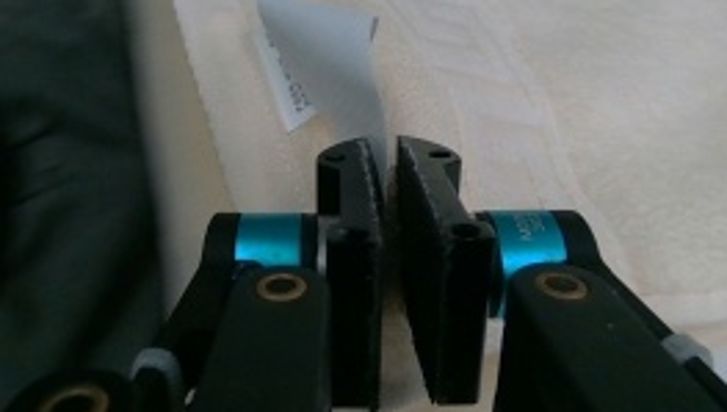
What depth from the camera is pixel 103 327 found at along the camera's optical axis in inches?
10.07

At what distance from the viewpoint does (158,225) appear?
28.0 cm

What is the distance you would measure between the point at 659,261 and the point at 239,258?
15.0 cm

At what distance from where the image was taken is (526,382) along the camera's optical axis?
70 mm

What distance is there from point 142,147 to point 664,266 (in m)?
0.244

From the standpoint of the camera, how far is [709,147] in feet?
0.695

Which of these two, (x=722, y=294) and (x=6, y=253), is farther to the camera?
(x=6, y=253)

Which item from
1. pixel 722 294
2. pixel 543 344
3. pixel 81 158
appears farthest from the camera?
pixel 81 158

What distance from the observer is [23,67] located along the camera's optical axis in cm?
31.9

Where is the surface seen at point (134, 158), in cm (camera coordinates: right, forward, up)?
(-12.0, 30.4, 2.5)

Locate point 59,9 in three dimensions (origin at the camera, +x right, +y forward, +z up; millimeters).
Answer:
(-180, 336, 116)

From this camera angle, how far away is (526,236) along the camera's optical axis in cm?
8.7

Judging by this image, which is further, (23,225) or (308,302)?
(23,225)

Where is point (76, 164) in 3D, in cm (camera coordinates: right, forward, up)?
(-15.1, 30.4, 2.2)

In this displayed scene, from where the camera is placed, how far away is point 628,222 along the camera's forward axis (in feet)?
0.630

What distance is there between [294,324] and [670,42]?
0.720 feet

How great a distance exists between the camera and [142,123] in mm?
313

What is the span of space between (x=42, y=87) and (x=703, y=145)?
316mm

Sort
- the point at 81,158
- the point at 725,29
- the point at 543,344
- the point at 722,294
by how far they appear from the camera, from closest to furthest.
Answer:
1. the point at 543,344
2. the point at 722,294
3. the point at 725,29
4. the point at 81,158

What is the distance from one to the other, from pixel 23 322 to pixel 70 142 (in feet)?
0.344

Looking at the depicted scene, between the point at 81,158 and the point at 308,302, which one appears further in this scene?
the point at 81,158

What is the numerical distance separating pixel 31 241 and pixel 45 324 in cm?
5.3

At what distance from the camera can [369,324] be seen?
0.081 m
